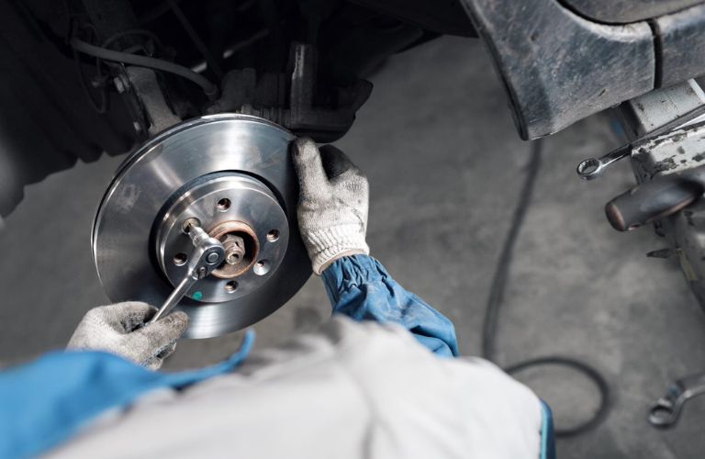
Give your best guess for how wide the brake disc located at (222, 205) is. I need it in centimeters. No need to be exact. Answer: 30 cm
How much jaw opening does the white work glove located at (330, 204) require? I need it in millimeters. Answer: 91 mm
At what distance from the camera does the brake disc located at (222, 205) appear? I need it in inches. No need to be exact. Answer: 48 in
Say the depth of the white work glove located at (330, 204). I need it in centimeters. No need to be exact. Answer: 126 cm
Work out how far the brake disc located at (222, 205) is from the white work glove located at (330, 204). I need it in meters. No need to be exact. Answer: 0.14 m
